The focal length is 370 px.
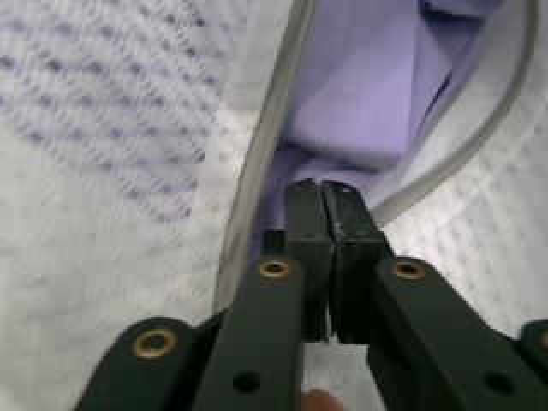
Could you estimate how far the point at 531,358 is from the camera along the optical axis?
0.174 feet

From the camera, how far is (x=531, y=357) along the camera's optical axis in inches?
2.09

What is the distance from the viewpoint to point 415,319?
0.06m

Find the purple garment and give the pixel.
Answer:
(363,95)

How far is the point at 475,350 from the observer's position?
50 mm

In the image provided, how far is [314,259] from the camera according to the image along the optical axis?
0.08 meters

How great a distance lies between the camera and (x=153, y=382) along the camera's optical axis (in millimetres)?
49

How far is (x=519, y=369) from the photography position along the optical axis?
0.152 feet

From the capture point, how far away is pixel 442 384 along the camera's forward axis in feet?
0.15

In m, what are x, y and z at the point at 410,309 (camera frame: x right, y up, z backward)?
(0.021, -0.016, -0.057)

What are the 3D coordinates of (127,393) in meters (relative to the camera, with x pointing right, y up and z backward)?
(-0.019, -0.024, -0.048)
